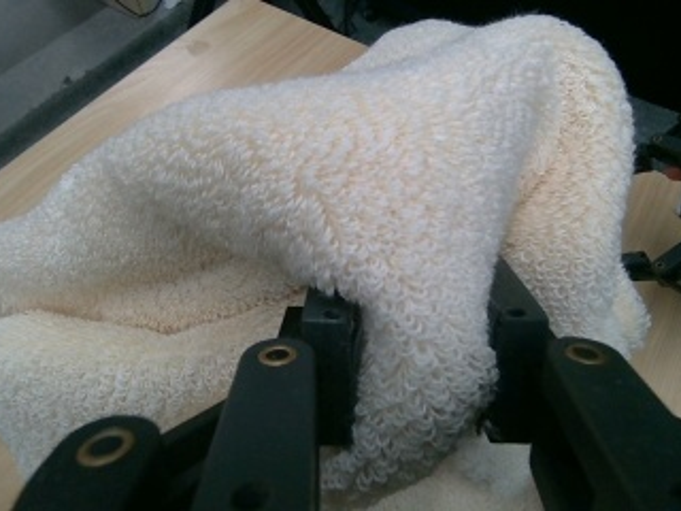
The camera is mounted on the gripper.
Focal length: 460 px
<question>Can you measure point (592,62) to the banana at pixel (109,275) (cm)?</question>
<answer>I'd need a view that shows the banana, and this one doesn't.</answer>
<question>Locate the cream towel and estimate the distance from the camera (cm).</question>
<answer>(364,224), 7.8 cm</answer>
